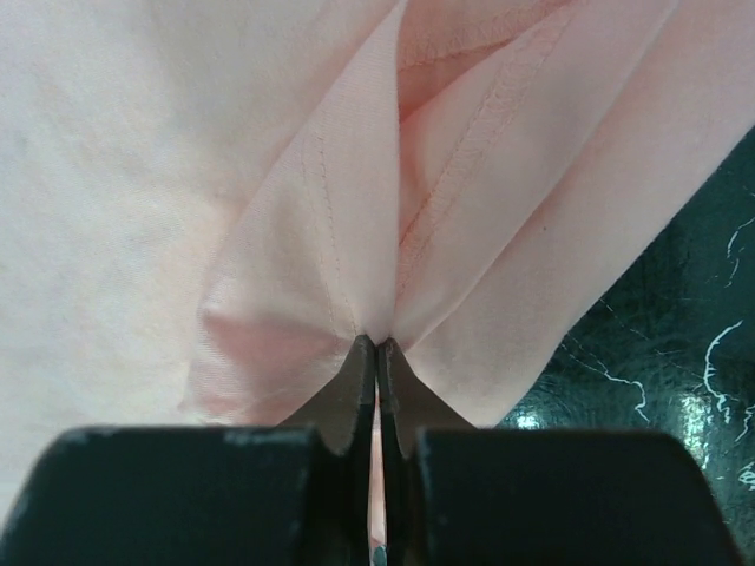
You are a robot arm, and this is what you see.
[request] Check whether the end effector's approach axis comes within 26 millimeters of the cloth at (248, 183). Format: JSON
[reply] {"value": false}
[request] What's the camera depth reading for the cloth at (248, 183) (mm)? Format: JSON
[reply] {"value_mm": 136}
